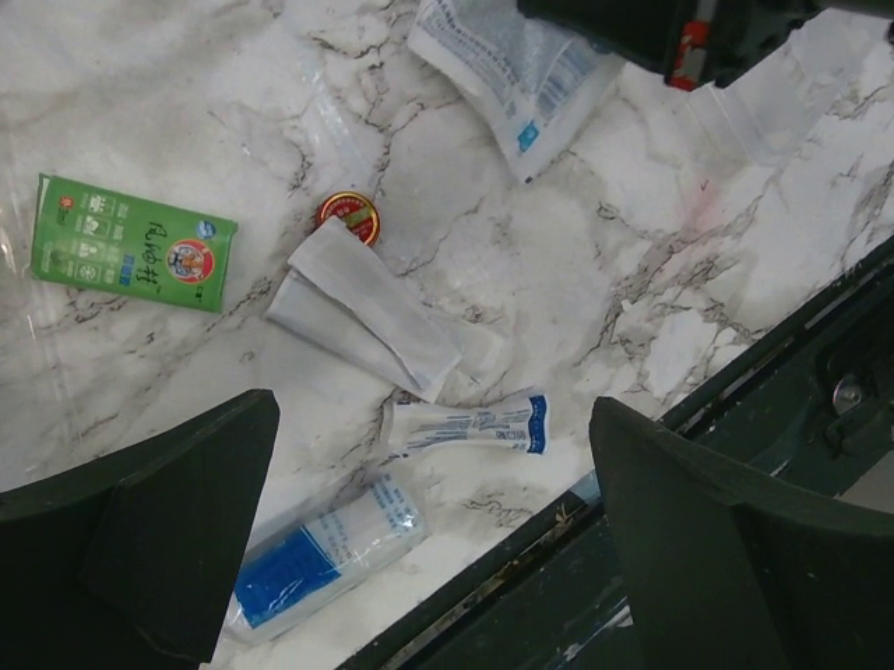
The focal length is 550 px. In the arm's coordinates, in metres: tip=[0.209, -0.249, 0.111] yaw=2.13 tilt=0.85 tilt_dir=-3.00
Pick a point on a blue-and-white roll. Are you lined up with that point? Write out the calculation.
Blue-and-white roll: at (324, 549)
Going straight down, the gripper lands at: (346, 362)
Gap right in the picture ≈ -0.015 m
Gap up in the picture ≈ -0.072 m
Picture right, in the arm's axes = (cos(yaw), sin(yaw)) = (cos(2.13), sin(2.13)) = (-0.531, 0.848)
Picture up, in the arm's axes = (-sin(yaw), cos(yaw)) = (-0.848, -0.531)
Move = gap right · picture right + gap up · picture up = -0.015 · (-0.531, 0.848) + (-0.072) · (-0.848, -0.531) = (0.069, 0.026) m
Goal = tip + move = (0.209, -0.249) + (0.069, 0.026) = (0.278, -0.223) m
Length of the move = √(0.069² + 0.026²) = 0.074 m
Lined up (within 0.02 m)? 0.074 ≥ 0.02, so no
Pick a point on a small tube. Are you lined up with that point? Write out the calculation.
Small tube: at (468, 423)
Going straight down, the gripper lands at: (346, 362)
Gap right in the picture ≈ 0.055 m
Gap up in the picture ≈ -0.032 m
Picture right, in the arm's axes = (cos(yaw), sin(yaw)) = (cos(2.13), sin(2.13)) = (-0.531, 0.848)
Picture up, in the arm's axes = (-sin(yaw), cos(yaw)) = (-0.848, -0.531)
Move = gap right · picture right + gap up · picture up = 0.055 · (-0.531, 0.848) + (-0.032) · (-0.848, -0.531) = (-0.002, 0.064) m
Goal = tip + move = (0.209, -0.249) + (-0.002, 0.064) = (0.207, -0.185) m
Length of the move = √((-0.002)² + 0.064²) = 0.064 m
Lined up (within 0.02 m)? 0.064 ≥ 0.02, so no
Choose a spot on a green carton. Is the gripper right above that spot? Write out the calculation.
Green carton: at (133, 257)
Going straight down, the gripper lands at: (346, 362)
Gap right in the picture ≈ -0.074 m
Gap up in the picture ≈ 0.043 m
Picture right, in the arm's axes = (cos(yaw), sin(yaw)) = (cos(2.13), sin(2.13)) = (-0.531, 0.848)
Picture up, in the arm's axes = (-sin(yaw), cos(yaw)) = (-0.848, -0.531)
Move = gap right · picture right + gap up · picture up = -0.074 · (-0.531, 0.848) + 0.043 · (-0.848, -0.531) = (0.003, -0.086) m
Goal = tip + move = (0.209, -0.249) + (0.003, -0.086) = (0.212, -0.335) m
Length of the move = √(0.003² + (-0.086)²) = 0.086 m
Lined up (within 0.02 m)? 0.086 ≥ 0.02, so no
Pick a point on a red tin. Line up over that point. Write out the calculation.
Red tin: at (351, 212)
Going straight down, the gripper lands at: (346, 362)
Gap right in the picture ≈ 0.003 m
Gap up in the picture ≈ 0.062 m
Picture right, in the arm's axes = (cos(yaw), sin(yaw)) = (cos(2.13), sin(2.13)) = (-0.531, 0.848)
Picture up, in the arm's axes = (-sin(yaw), cos(yaw)) = (-0.848, -0.531)
Move = gap right · picture right + gap up · picture up = 0.003 · (-0.531, 0.848) + 0.062 · (-0.848, -0.531) = (-0.054, -0.030) m
Goal = tip + move = (0.209, -0.249) + (-0.054, -0.030) = (0.155, -0.279) m
Length of the move = √((-0.054)² + (-0.030)²) = 0.062 m
Lined up to begin with (within 0.02 m)? 0.062 ≥ 0.02, so no
